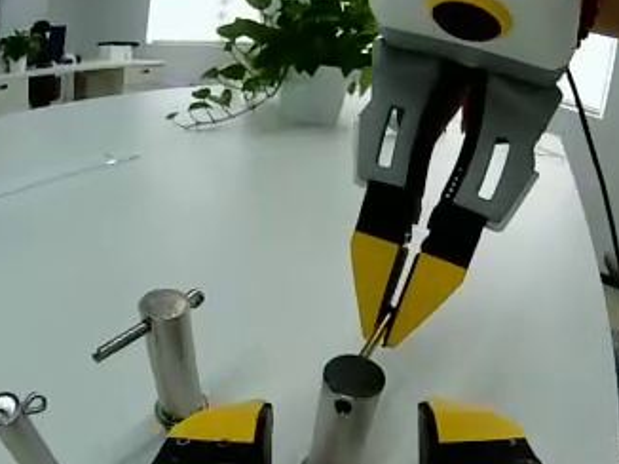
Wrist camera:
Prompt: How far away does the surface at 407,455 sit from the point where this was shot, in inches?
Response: 6.2

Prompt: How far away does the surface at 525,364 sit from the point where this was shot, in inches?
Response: 8.5

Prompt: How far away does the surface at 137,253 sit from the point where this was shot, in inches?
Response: 11.3

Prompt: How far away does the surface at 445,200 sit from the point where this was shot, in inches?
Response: 6.0

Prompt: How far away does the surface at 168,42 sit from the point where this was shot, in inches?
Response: 137.4

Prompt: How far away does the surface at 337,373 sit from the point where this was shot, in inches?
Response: 4.6

